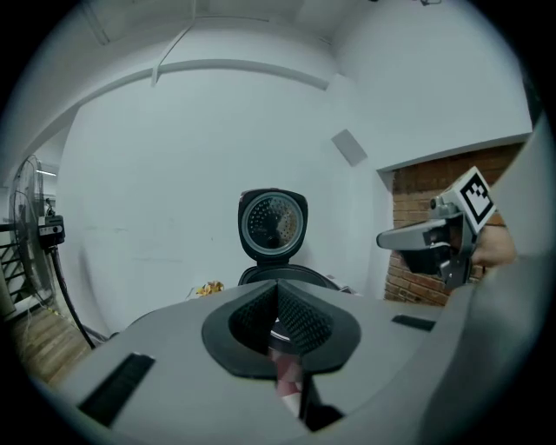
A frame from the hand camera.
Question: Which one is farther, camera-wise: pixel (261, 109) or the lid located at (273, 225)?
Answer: Pixel (261, 109)

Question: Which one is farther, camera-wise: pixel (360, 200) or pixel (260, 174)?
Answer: Pixel (360, 200)

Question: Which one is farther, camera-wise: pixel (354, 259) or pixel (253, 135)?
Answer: Pixel (354, 259)

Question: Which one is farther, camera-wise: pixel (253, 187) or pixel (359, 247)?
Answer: Pixel (359, 247)

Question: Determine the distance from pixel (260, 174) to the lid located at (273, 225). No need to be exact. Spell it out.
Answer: Twelve inches

